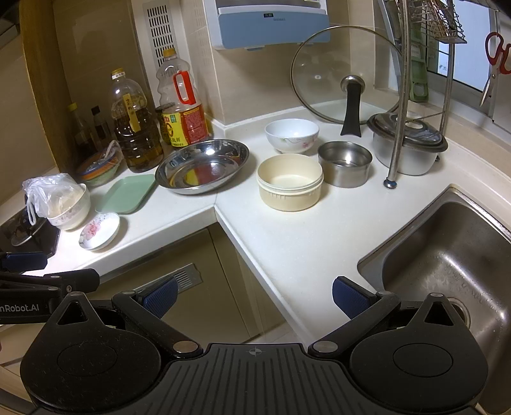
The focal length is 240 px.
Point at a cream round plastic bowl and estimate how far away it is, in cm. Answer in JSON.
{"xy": [277, 176], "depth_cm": 46.7}
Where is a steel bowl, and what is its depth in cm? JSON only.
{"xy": [197, 169], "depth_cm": 54.7}
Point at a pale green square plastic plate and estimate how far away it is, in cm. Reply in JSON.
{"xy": [125, 196], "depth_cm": 51.3}
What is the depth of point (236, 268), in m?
0.612
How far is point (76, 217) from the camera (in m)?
0.430
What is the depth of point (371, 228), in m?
0.353
